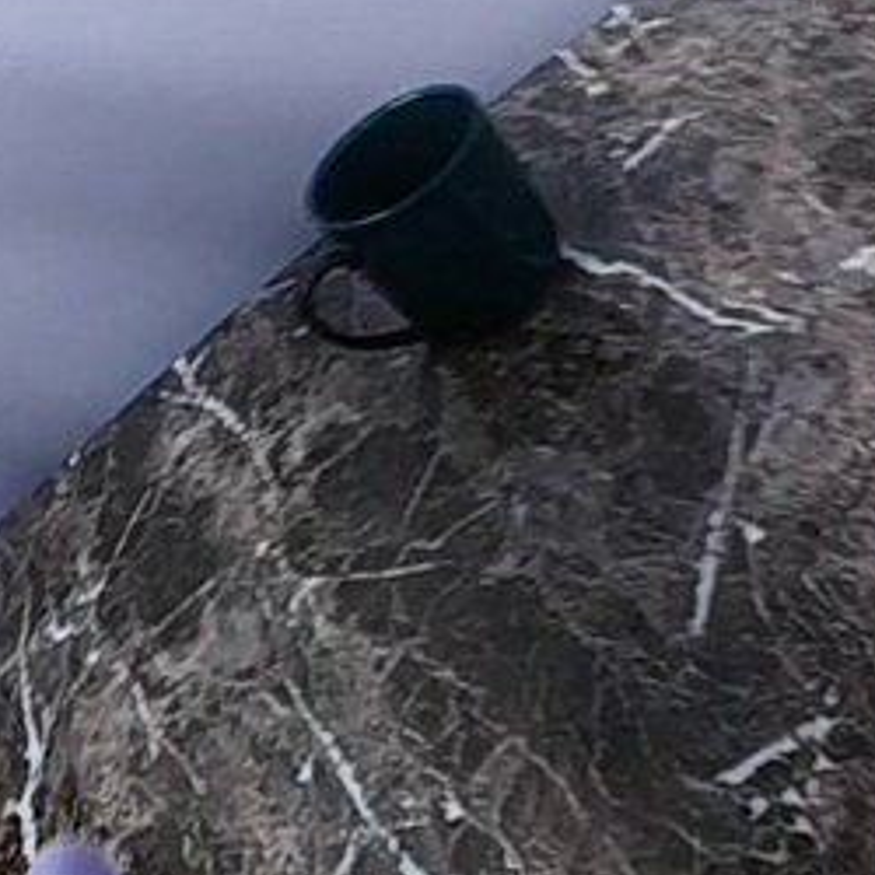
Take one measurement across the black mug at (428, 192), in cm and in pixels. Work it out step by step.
True span ≈ 11.5 cm
Edge pixels: (428, 89), (428, 341)
Span in the image = 341 - 89 = 252 px
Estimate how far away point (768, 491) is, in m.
0.407
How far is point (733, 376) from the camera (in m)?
0.442
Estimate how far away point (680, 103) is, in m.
0.550
